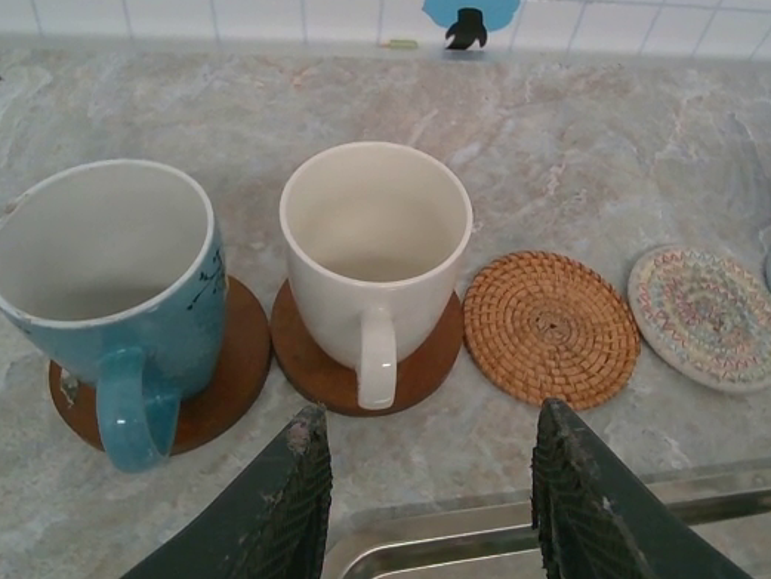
- Turning the photo upside down by flipping it top to bottom, on which side would the dark wooden coaster at pixel (216,407) appear, right or left?
A) right
B) left
- B
- A hand reaching in from which edge of the photo is less likely to knock the dark wooden coaster at pixel (216,407), left or right?
A) right
B) left
- A
